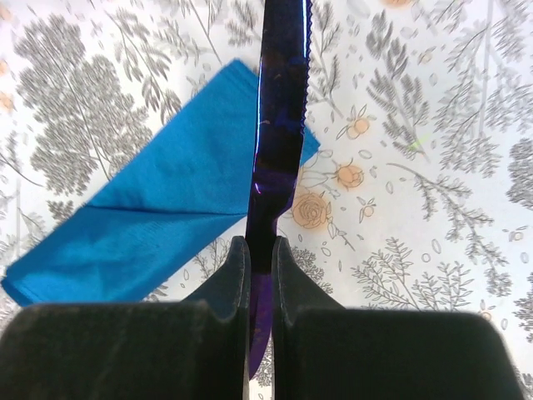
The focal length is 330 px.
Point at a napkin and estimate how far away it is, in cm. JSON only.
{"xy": [181, 192], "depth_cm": 24.5}
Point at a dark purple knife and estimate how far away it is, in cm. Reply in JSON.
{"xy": [284, 68], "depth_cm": 10.8}
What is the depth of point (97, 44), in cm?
26.0
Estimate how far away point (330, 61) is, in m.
0.24
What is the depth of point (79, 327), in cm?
3.2
